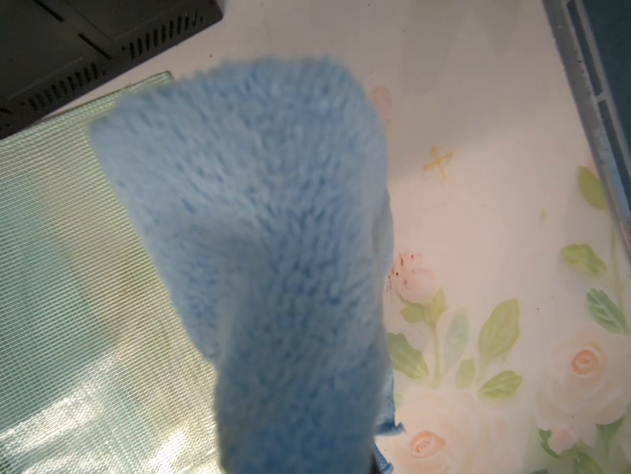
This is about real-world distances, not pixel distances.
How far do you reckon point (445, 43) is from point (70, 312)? Around 38 cm.
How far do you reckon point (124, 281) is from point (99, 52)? Around 16 cm.
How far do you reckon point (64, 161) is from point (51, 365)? Around 16 cm.
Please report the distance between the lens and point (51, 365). Around 23 cm.
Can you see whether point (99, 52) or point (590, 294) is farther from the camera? Point (590, 294).
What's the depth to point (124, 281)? Around 23 cm.
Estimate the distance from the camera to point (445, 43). Around 22 cm.
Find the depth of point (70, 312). Around 23 cm.
